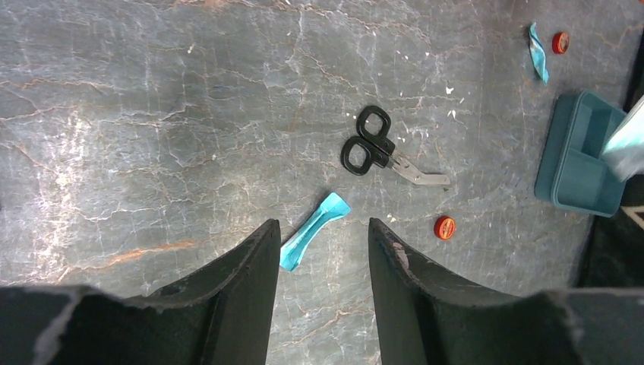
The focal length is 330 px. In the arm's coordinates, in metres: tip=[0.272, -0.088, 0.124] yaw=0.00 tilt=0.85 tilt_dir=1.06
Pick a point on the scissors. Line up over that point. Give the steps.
Scissors: at (379, 147)
Going straight down, the gripper lands at: (249, 186)
Gap right in the image ≈ 0.118 m
Gap up in the image ≈ 0.026 m
Image right, in the arm's axes = (cos(yaw), sin(yaw)) = (cos(0.00), sin(0.00)) = (1.000, 0.000)
Image up, in the arm's axes = (-sin(yaw), cos(yaw)) = (0.000, 1.000)
Move = gap right × image right + gap up × image up = 0.118 × (1.000, 0.000) + 0.026 × (0.000, 1.000) = (0.118, 0.026) m
Goal = tip + move = (0.272, -0.088) + (0.118, 0.026) = (0.390, -0.062) m
Distance to move = √(0.118² + 0.026²) = 0.121 m
Lined up before moving (within 0.02 m)? 0.121 ≥ 0.02, so no
